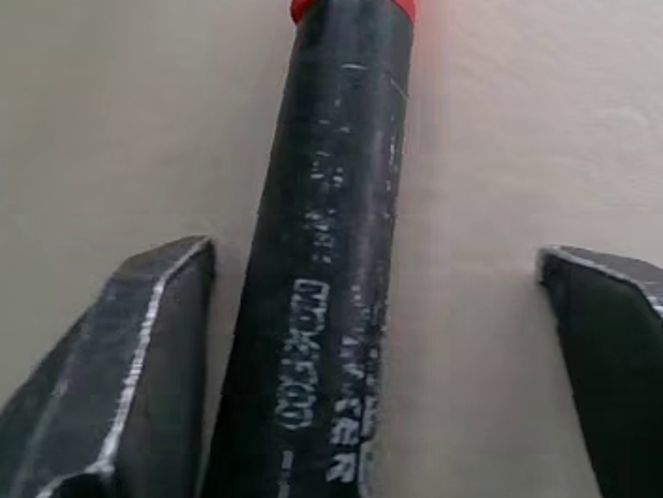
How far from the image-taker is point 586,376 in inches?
3.26

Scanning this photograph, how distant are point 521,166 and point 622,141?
0.056 feet

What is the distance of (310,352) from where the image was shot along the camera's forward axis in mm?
78

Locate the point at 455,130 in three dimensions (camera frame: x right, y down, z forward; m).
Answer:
(0.019, -0.018, 0.114)

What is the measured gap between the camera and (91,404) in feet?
0.206

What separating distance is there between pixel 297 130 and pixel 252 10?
4.1cm

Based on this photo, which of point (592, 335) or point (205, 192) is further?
point (205, 192)

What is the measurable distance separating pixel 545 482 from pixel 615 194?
4.3 cm

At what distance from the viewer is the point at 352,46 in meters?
0.097

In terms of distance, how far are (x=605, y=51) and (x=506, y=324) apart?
0.052m

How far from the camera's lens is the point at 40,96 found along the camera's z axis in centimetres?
11.4

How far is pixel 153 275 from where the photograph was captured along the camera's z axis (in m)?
0.081

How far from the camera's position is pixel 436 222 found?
0.107 metres

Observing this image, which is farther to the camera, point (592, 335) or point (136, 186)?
point (136, 186)

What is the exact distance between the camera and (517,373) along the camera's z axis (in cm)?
9.7

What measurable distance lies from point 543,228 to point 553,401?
2.5cm

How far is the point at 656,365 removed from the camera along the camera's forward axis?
71 mm

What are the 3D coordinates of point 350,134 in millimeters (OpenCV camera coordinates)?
(2, -14, 92)

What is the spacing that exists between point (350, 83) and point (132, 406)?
0.166ft

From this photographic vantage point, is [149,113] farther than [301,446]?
Yes

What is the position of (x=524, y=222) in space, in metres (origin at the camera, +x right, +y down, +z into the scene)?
(0.028, -0.004, 0.107)
